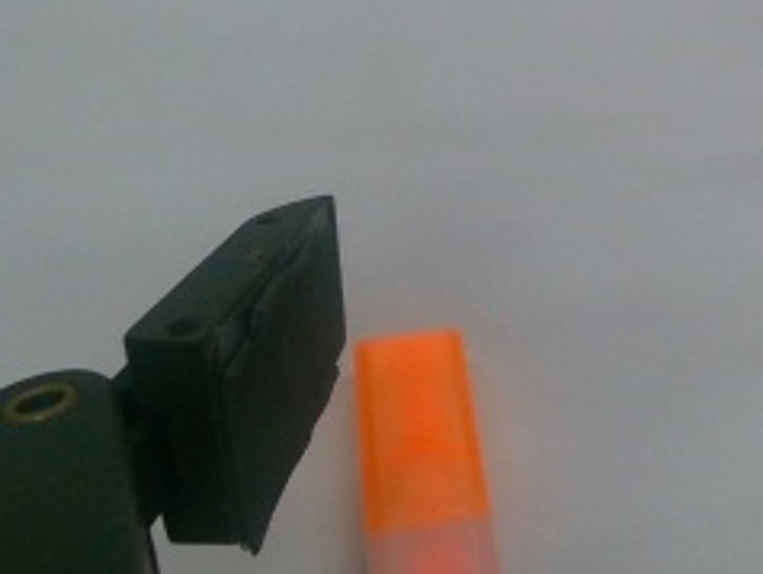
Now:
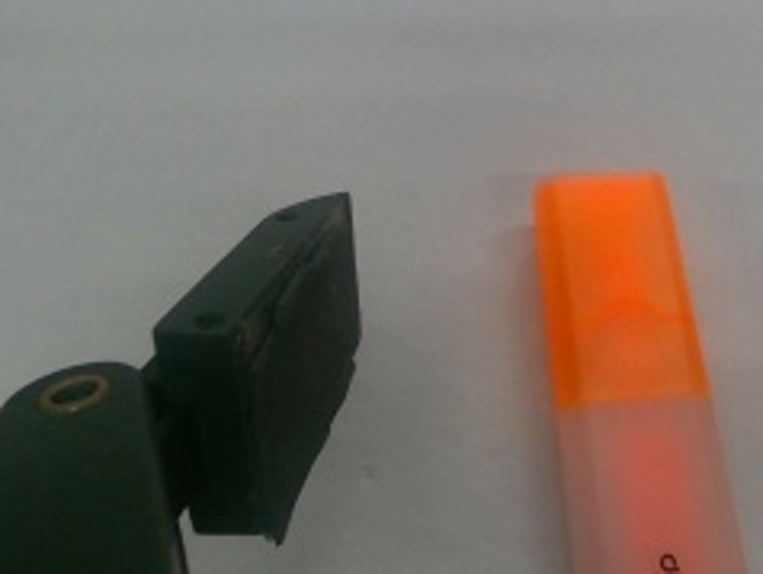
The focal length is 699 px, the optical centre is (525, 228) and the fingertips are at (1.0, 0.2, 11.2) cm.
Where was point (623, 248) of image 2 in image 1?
[421, 395]
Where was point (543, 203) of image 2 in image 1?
[359, 359]
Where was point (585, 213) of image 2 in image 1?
[390, 367]
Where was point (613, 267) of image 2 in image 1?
[411, 412]
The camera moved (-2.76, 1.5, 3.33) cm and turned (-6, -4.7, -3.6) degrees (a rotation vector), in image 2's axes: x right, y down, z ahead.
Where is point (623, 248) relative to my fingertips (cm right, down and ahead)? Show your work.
In image 1: (421, 395)
Lens distortion: small
Corrected for the turn = (421, 395) rotated by (6, 4.7, 3.6) degrees = (473, 313)
Disparity in x = 473 - 623 = -150 px
Pixels from centre = 473 - 525 = -52 px
Depth = (focal length * move right - pixels from centre * move ahead) / disparity = (699 * (-2.76) - (-52) * 3.33) / (-150) = (-1929.24 - (-173.16)) / (-150) = -1756.08 / (-150) = 11.7 cm
Right of the camera = (x - centre x) * depth / focal length = (623 - 525) * 11.7 / 699 = 1.6 cm
Down from the camera = (y - centre y) * depth / focal length = (248 - 228) * 11.7 / 699 = 0.3 cm
Offset = (right, down, depth) - fingertips = (1.6, 0.3, 11.7) - (1.0, 0.2, 11.2) = (0.6, 0.1, 0.5) cm
Between the fingers? yes
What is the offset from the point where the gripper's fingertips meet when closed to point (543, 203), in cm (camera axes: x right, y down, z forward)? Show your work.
In image 1: (359, 359)
Lens distortion: small
Corrected for the turn = (359, 359) rotated by (6, 4.7, 3.6) degrees = (415, 274)
Disparity in x = 415 - 543 = -128 px
Pixels from centre = 415 - 525 = -110 px
Depth = (focal length * move right - pixels from centre * move ahead) / disparity = (699 * (-2.76) - (-110) * 3.33) / (-128) = (-1929.24 - (-366.3)) / (-128) = -1562.94 / (-128) = 12.2 cm
Right of the camera = (x - centre x) * depth / focal length = (543 - 525) * 12.2 / 699 = 0.3 cm
Down from the camera = (y - centre y) * depth / focal length = (203 - 228) * 12.2 / 699 = -0.4 cm
Offset = (right, down, depth) - fingertips = (0.3, -0.4, 12.2) - (1.0, 0.2, 11.2) = (-0.7, -0.6, 1.0) cm
Between the fingers? maybe
